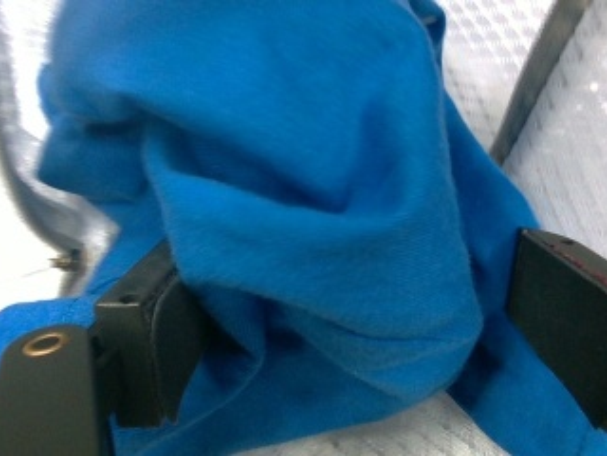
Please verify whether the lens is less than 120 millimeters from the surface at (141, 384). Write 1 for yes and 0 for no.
1
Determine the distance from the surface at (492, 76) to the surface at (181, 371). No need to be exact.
158 millimeters
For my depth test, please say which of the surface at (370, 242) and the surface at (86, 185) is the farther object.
The surface at (86, 185)
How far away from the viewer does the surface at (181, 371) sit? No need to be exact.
70 millimeters
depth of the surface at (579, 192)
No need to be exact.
141 millimeters
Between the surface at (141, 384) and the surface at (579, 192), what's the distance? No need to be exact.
150 millimeters
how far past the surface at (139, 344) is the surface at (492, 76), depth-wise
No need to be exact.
100 millimeters
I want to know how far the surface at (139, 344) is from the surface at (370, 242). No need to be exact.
38 millimeters
